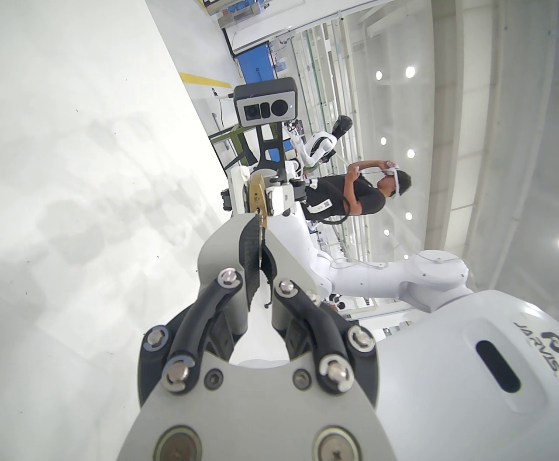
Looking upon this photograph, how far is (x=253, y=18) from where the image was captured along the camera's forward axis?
4148 millimetres

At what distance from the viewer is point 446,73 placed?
10.895 ft

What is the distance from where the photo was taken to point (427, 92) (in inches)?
151.66

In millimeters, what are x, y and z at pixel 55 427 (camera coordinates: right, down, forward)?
(-151, 141, 127)

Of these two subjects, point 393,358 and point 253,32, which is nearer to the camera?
point 393,358

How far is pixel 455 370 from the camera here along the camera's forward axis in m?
0.260

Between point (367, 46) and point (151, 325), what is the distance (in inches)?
248.71

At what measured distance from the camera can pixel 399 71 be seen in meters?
4.073

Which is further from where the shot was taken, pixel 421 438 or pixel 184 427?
pixel 421 438

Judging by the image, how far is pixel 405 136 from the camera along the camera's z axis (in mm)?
4624

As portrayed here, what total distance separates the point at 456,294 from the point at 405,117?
5578 millimetres

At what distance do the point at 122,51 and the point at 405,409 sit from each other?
680 millimetres

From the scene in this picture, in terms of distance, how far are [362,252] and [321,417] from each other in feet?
21.219

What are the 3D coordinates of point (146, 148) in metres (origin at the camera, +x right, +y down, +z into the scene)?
(-0.186, -0.134, 0.323)

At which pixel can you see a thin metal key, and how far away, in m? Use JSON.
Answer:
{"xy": [261, 244], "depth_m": 0.124}

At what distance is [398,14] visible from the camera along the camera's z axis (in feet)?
11.423

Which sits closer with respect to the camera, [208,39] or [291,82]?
[291,82]

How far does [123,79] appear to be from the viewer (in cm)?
30.3

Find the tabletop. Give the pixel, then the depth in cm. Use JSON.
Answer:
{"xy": [86, 174], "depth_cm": 21.5}

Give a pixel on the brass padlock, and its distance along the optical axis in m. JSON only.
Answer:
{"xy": [254, 197], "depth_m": 0.159}
